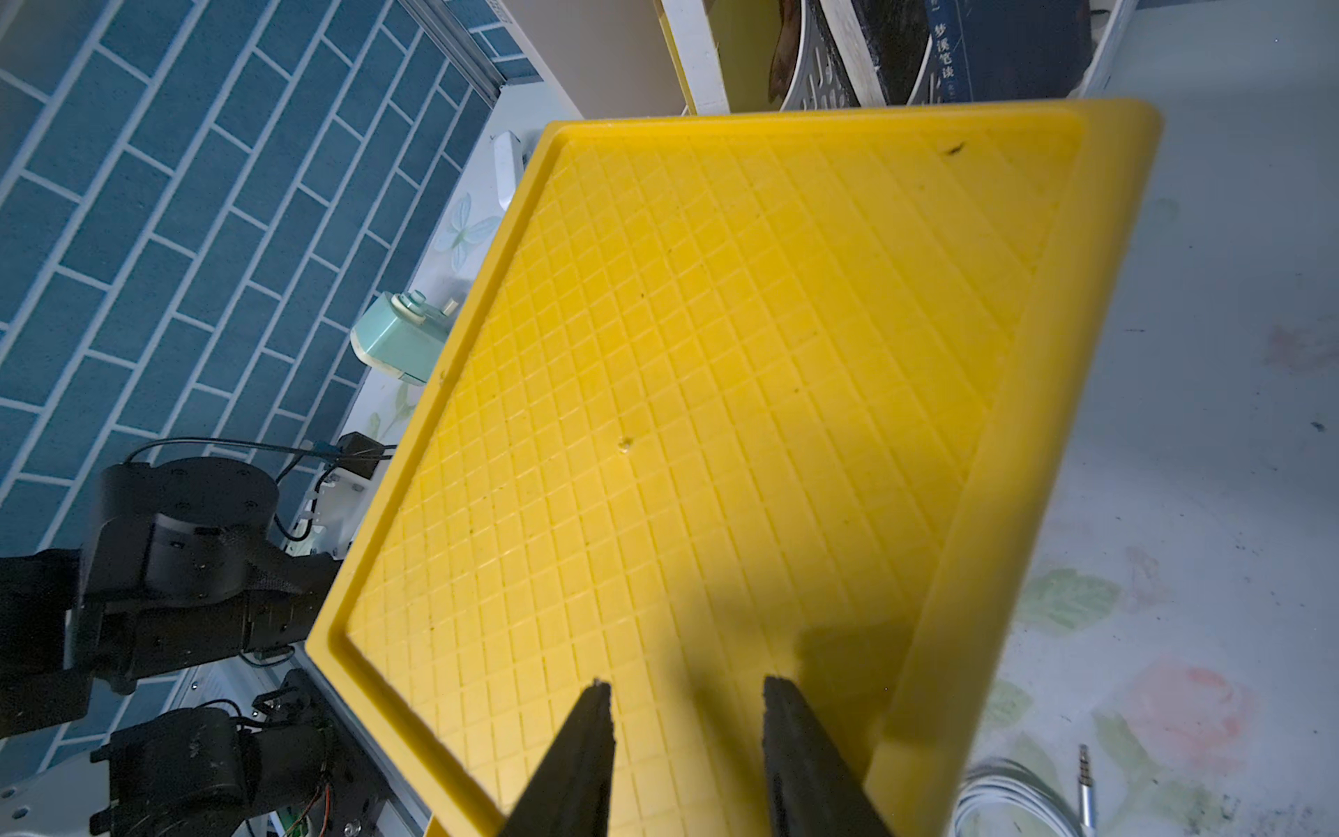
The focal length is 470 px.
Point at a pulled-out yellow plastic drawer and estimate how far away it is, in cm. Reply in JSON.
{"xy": [722, 469], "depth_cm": 11.8}
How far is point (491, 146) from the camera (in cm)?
63.6
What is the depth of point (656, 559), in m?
0.119
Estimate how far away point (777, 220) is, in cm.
13.0
